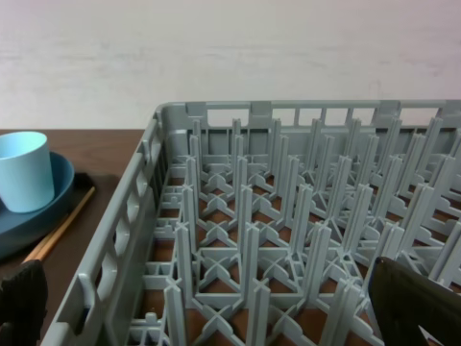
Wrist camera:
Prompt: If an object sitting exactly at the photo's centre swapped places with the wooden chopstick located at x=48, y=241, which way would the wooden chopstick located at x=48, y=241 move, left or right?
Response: Right.

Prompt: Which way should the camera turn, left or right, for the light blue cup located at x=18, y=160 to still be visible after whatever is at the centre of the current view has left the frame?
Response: Left.

